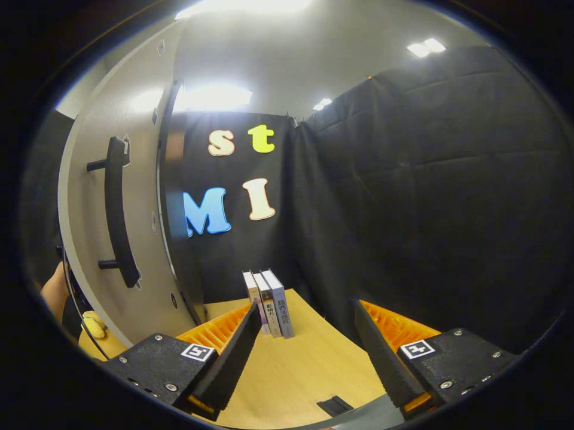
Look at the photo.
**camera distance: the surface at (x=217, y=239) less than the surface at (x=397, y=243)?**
No

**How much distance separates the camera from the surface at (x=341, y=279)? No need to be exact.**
Its depth is about 0.97 m.

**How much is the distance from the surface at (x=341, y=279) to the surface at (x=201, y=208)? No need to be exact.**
roughly 0.92 m

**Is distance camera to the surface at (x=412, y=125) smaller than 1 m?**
Yes

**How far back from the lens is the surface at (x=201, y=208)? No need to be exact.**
About 1.05 m.

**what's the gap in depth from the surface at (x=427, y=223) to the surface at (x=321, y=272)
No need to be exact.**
The surface at (x=321, y=272) is 0.50 m farther back.

